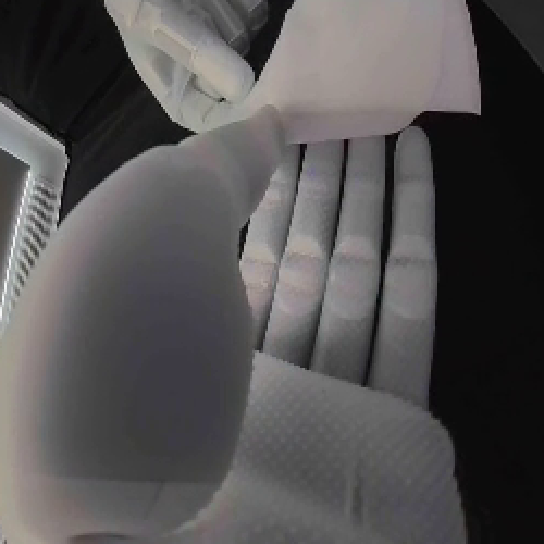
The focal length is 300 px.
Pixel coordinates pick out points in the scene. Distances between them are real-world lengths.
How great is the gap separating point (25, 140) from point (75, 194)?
40.4cm

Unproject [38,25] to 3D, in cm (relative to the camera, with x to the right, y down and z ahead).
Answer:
(-91.0, -78.3, 74.2)

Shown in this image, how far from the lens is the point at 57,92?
103.9 cm

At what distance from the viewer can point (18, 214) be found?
3.435 feet

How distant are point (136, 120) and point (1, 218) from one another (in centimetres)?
78.9

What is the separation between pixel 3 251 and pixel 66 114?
0.656 metres

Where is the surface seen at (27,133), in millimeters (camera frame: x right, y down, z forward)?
(-1232, -536, 1074)

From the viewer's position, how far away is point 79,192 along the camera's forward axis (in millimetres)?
1126

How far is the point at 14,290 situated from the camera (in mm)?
984

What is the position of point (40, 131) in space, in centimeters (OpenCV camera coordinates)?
(-120.2, -56.6, 114.2)

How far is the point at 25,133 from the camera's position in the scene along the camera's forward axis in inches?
41.79

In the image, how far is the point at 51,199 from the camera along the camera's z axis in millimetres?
1205

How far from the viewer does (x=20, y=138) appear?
1045 mm

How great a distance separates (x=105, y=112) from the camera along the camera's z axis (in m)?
1.131

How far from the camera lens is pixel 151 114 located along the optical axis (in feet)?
3.032
